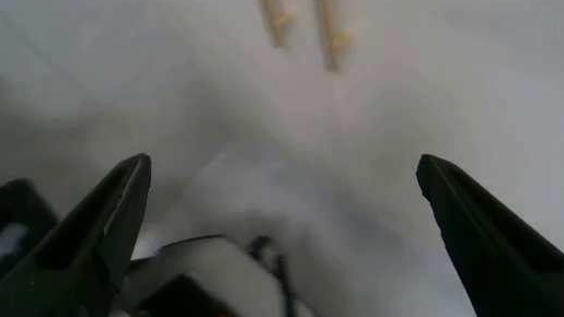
- estimated depth of the spot at pixel [273, 183] (cm): 100.1
- the spot at pixel [405, 2] distance from the spot at pixel [276, 74] (cm): 31.1
- distance between the spot at pixel [273, 183] and the spot at pixel [302, 185] (cm): 8.5
- camera depth of the spot at pixel [405, 2] (cm): 30.4
- the spot at pixel [302, 185] camera range (cm): 97.4
